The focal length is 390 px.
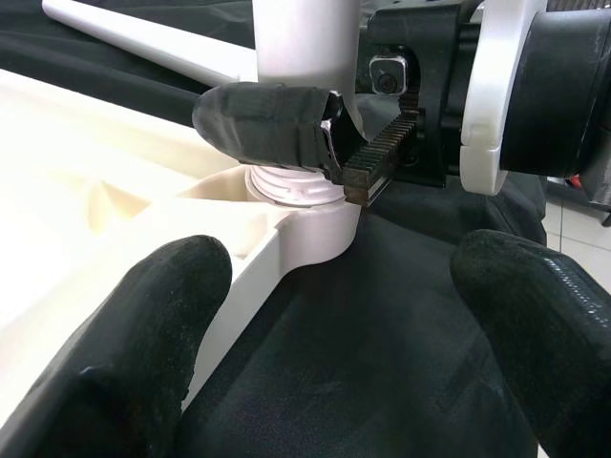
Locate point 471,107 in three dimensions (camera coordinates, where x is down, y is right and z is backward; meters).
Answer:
(-0.032, 0.044, -0.104)

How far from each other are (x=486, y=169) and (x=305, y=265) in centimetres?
9.1

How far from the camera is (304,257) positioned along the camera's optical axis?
0.164 m

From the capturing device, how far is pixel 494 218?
8.00 inches

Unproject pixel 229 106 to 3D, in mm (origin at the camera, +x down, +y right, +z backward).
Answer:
(-39, -26, -126)

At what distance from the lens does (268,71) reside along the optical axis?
133 mm

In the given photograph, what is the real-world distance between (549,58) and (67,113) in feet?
0.737

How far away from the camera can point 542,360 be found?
6.5 centimetres

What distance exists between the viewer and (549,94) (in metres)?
0.099

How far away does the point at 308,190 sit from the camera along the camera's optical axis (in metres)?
0.146

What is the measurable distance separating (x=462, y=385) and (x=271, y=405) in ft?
0.217

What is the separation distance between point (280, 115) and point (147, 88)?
0.209 m

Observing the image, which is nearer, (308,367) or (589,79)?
(589,79)

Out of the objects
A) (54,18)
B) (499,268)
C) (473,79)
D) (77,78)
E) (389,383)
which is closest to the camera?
(499,268)

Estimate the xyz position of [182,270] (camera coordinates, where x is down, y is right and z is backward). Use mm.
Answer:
(9, -25, -76)

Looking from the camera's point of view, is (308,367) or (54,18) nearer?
(308,367)

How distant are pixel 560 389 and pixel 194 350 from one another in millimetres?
65

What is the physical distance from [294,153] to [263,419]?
0.086 m

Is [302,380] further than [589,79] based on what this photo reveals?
Yes

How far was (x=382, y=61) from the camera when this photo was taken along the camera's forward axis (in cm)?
11.5

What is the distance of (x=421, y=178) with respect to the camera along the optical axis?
13.0 centimetres

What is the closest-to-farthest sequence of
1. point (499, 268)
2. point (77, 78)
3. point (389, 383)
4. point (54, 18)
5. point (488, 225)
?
point (499, 268)
point (389, 383)
point (488, 225)
point (77, 78)
point (54, 18)

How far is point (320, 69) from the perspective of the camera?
127mm
